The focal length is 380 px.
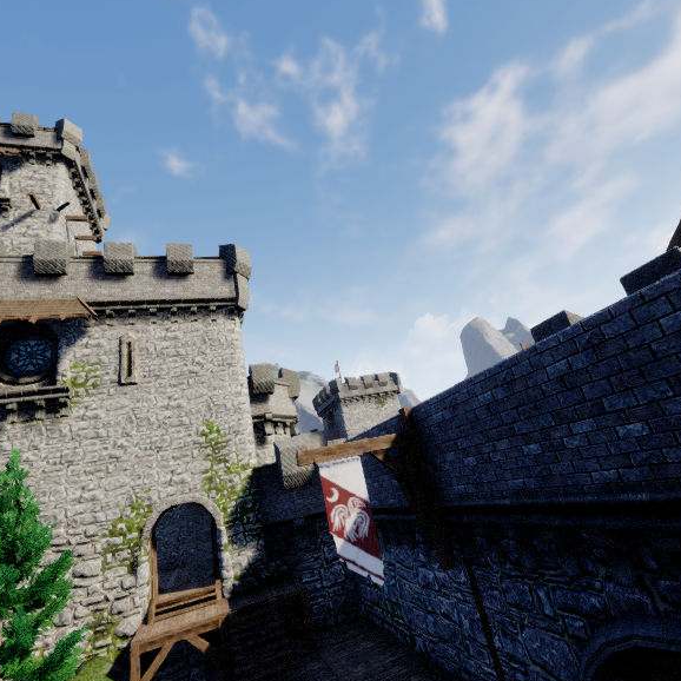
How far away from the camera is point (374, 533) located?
29.3ft

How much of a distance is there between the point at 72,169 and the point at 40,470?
24265mm

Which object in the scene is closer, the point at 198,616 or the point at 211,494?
the point at 198,616

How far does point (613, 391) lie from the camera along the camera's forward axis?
547cm

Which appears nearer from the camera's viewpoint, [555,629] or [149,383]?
[555,629]

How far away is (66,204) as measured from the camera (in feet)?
85.5

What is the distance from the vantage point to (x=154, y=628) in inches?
551

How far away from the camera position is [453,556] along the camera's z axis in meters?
10.2

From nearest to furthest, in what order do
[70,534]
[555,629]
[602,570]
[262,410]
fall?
[602,570], [555,629], [70,534], [262,410]

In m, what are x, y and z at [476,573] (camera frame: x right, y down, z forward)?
(3.33, 5.69, 9.38)

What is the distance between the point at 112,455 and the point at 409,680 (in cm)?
1439

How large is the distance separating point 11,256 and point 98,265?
3812 mm

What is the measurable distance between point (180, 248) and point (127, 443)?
10658mm

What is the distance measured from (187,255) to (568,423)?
20.3 m

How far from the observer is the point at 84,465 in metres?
16.6

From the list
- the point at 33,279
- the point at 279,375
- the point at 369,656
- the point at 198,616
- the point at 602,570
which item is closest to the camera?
the point at 602,570

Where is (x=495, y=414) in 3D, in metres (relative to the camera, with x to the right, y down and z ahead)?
(3.14, 1.49, 7.69)

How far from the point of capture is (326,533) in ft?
58.6

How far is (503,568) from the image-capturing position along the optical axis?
8.51 m

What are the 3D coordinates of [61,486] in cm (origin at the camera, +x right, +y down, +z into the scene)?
(-1181, 615, 1613)

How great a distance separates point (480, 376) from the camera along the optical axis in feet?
26.3

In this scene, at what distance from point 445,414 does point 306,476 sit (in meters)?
10.5
